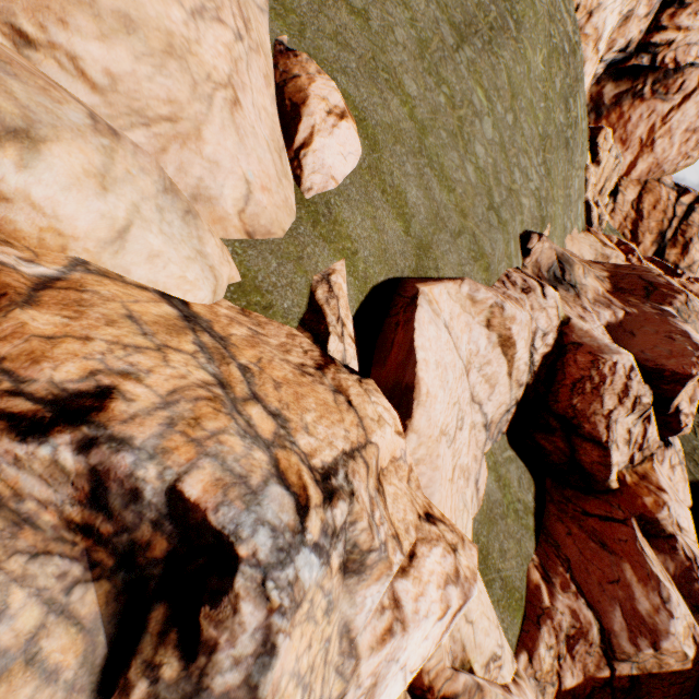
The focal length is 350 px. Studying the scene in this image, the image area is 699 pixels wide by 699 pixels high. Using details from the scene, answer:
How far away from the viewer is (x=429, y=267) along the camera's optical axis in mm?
10734

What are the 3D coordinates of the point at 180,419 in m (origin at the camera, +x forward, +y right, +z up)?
(2.93, -1.41, -0.59)

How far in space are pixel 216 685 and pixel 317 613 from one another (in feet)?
3.20

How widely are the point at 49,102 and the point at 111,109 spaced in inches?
68.2

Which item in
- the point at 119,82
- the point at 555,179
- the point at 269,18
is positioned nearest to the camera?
the point at 119,82

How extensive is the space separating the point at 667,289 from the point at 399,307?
59.3 ft

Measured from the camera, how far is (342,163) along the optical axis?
29.5ft

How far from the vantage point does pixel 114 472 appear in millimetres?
2529

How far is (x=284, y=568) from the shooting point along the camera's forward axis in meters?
2.78

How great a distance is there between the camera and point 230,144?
21.0ft

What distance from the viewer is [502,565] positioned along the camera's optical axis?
11.6 meters

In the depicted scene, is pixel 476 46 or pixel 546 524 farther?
pixel 476 46

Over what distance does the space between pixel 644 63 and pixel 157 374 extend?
5734 centimetres

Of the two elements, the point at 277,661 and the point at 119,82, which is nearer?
the point at 277,661

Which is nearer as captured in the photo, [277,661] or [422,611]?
[277,661]

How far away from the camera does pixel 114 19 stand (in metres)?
4.94

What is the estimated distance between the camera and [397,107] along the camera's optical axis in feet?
37.0

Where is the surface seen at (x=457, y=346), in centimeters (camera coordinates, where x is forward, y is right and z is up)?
(1010, 311, 8)

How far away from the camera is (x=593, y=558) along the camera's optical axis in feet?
41.4

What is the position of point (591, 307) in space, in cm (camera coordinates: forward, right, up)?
(1683, 1165, 202)

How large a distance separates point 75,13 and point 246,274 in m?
4.06

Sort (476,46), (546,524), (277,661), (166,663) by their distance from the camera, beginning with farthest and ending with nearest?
(476,46), (546,524), (277,661), (166,663)

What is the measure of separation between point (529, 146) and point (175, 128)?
1906 cm
